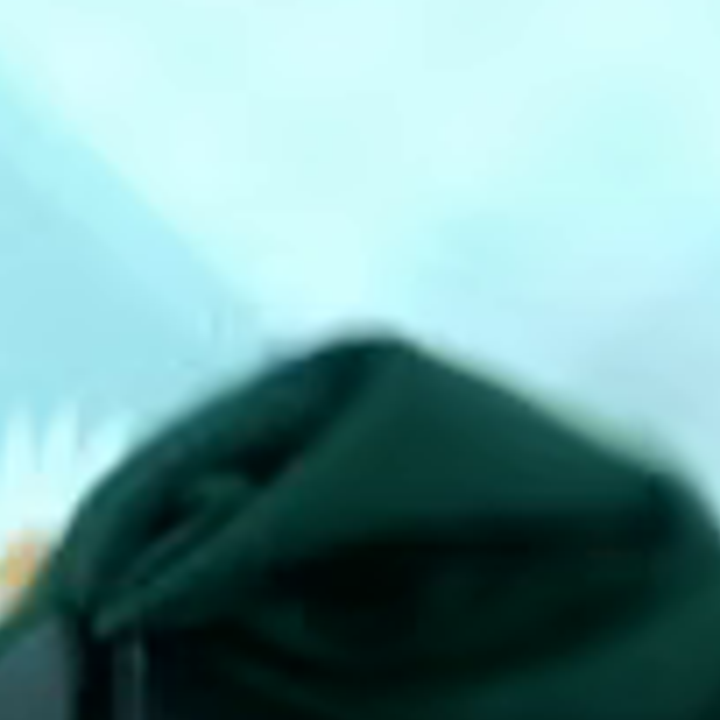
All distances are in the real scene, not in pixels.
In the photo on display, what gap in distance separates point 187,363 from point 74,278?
0.205 feet

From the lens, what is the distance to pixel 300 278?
569 millimetres

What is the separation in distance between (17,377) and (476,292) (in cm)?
17.2

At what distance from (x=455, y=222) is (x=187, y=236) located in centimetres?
10.0

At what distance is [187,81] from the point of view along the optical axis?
0.617 meters

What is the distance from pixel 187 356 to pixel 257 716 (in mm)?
413

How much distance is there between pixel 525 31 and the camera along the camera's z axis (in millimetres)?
576

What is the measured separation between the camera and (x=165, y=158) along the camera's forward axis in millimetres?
606

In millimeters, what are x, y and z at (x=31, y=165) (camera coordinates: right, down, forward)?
(-128, -77, 625)

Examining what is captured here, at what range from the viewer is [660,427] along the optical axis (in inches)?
20.08

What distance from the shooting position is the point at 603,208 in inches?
21.39

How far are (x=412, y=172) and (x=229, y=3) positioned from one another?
0.112 m

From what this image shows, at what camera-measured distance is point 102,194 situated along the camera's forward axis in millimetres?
610

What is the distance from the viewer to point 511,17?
580 mm

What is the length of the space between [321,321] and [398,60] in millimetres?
102

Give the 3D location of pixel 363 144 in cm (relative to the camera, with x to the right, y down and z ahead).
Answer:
(0.1, -7.7, 58.2)

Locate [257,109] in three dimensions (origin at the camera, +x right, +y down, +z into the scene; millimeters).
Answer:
(-38, -93, 601)

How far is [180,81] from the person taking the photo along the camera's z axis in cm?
61.8
